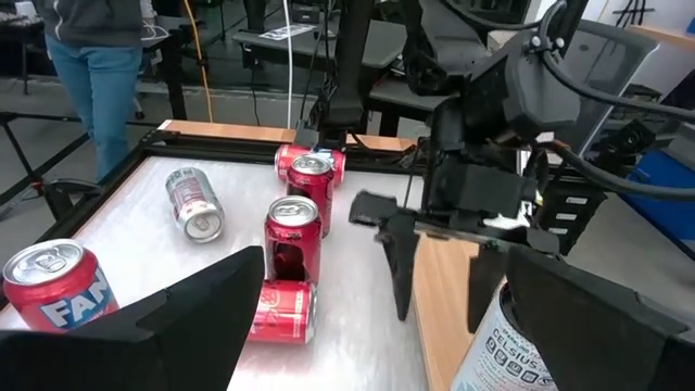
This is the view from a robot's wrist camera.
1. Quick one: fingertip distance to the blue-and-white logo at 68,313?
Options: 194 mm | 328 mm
328 mm
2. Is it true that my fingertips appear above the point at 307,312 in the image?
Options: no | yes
yes
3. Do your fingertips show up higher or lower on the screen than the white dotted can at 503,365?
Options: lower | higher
higher
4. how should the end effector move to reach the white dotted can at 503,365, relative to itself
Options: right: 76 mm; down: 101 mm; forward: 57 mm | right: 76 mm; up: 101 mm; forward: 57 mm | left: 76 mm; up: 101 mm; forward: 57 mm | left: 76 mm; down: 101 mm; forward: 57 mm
right: 76 mm; down: 101 mm; forward: 57 mm
